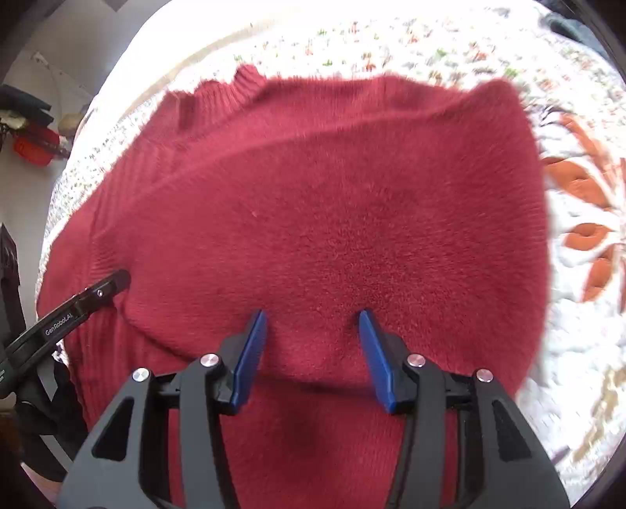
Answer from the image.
Camera-to-point at (310,174) range? about 5.2 inches
How far is the point at (229,228) from me, looking through this camera? about 5.4 inches
What distance is there between the point at (346,374) and the point at (145,338)? about 5.7 inches
